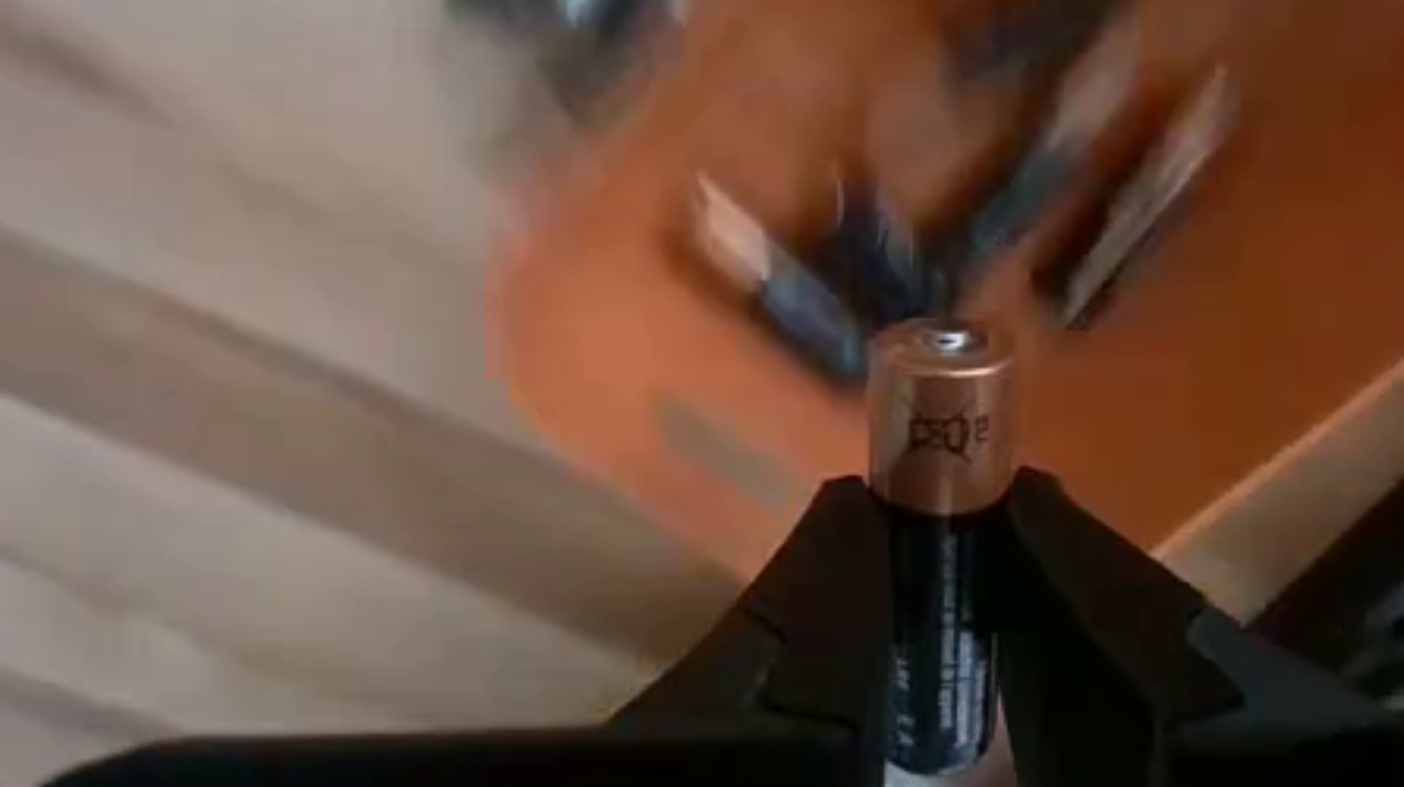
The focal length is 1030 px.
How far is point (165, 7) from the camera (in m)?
0.17
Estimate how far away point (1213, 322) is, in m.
0.18
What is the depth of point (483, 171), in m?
0.19
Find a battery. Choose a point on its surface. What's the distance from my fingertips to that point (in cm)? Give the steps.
Where the fingertips would meet: pixel (958, 518), depth ≈ 10.9 cm
Battery: pixel (939, 388), depth ≈ 8.6 cm
Ahead = object depth - fingertip depth = 8.6 - 10.9 = -2.3 cm
Right of the fingertips ≈ -0.4 cm
Down from the fingertips ≈ -1.5 cm
Distance = sqrt(ahead^2 + right^2 + down^2) = sqrt((-2.3)^2 + (-0.4)^2 + (-1.5)^2) = 2.8 cm
